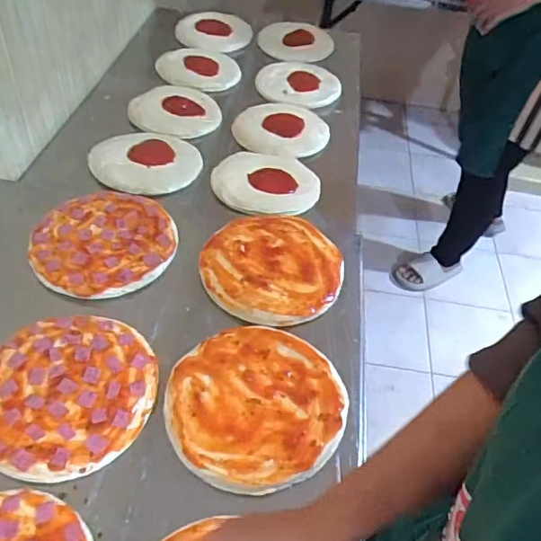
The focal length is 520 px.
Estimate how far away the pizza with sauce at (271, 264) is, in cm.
73.7
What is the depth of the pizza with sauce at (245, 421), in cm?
60.0
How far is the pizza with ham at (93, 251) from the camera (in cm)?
74.2
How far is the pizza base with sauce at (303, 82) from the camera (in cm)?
123.3
